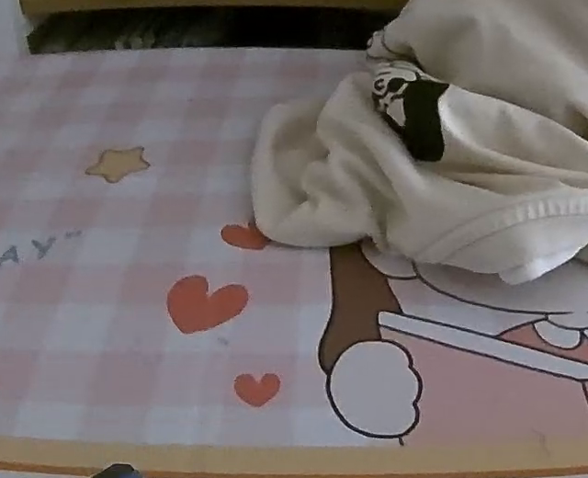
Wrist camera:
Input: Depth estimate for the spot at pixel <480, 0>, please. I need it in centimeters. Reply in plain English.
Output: The camera is 30cm from the spot at pixel <480, 0>.
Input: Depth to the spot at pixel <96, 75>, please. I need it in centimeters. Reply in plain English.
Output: The camera is 46cm from the spot at pixel <96, 75>.
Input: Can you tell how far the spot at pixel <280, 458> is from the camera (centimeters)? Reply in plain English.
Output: It's roughly 22cm from the lens.
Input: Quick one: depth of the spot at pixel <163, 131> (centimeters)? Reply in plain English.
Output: About 39cm.
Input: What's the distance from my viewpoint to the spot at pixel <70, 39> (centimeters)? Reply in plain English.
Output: 57cm, roughly.
